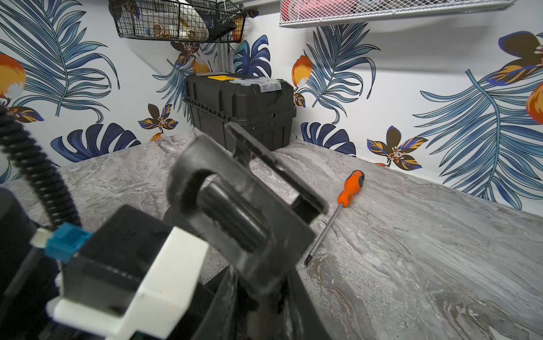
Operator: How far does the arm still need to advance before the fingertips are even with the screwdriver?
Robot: The screwdriver is 28.2 centimeters ahead.
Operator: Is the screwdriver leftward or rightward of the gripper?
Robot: Should be right.
